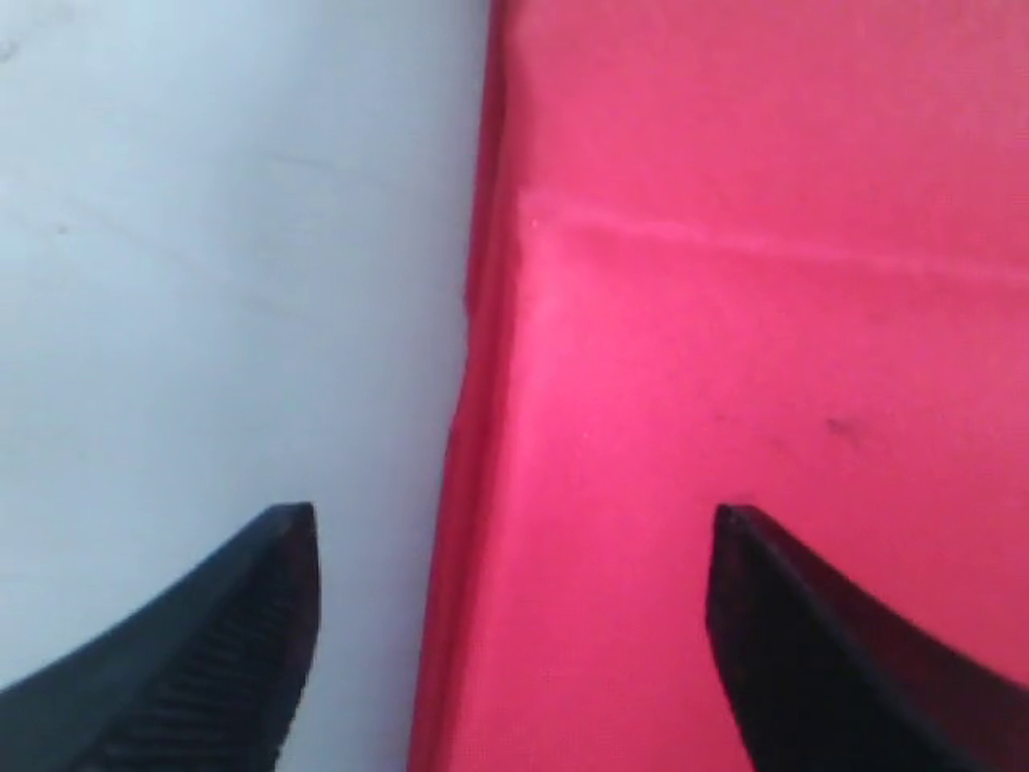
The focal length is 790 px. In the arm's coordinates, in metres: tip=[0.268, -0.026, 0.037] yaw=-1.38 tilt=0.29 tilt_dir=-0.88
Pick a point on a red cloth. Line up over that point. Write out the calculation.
Red cloth: at (748, 288)
Spot straight below the gripper: (457, 448)
Error right in the picture ≈ 0.066 m
Error up in the picture ≈ 0.033 m
Picture right, in the arm's axes = (cos(yaw), sin(yaw)) = (cos(-1.38), sin(-1.38)) = (0.190, -0.982)
Picture up, in the arm's axes = (-sin(yaw), cos(yaw)) = (0.982, 0.190)
Move = error right * picture right + error up * picture up = 0.066 * (0.190, -0.982) + 0.033 * (0.982, 0.190) = (0.045, -0.059) m
Target = tip + move = (0.268, -0.026) + (0.045, -0.059) = (0.313, -0.085) m
Distance to move = sqrt(0.045^2 + (-0.059)^2) = 0.074 m
Already lined up (within 0.02 m)? 0.074 >= 0.02, so no
